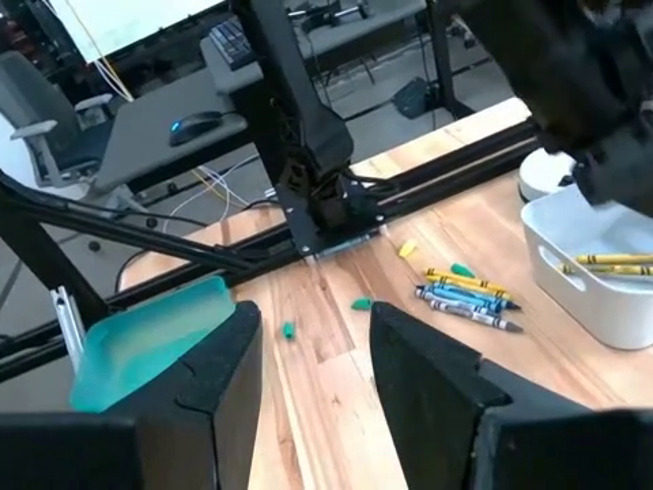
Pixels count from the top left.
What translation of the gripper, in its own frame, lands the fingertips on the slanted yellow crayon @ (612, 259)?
right: 12.3 in, down: 4.2 in and forward: 11.7 in
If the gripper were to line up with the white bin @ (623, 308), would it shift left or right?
right
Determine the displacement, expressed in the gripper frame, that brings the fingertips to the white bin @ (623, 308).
right: 10.0 in, down: 4.2 in and forward: 8.0 in
